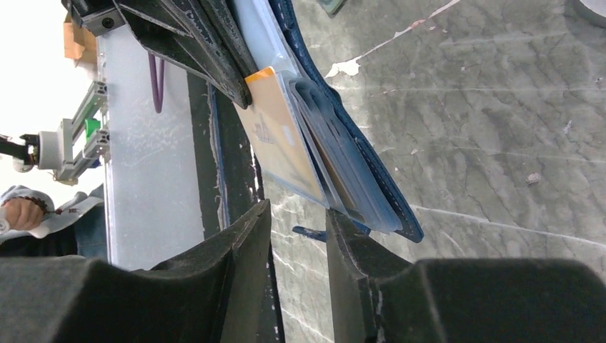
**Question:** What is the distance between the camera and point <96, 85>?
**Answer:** About 71.5 cm from the camera.

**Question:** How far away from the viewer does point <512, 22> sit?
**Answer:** 17.2 cm, roughly.

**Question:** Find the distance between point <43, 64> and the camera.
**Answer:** Point <43, 64> sits about 220.3 cm away.

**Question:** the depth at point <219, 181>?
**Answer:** Looks like 36.5 cm.

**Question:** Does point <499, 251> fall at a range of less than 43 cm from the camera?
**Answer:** Yes.

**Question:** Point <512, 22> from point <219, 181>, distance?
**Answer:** I get 30.7 cm.

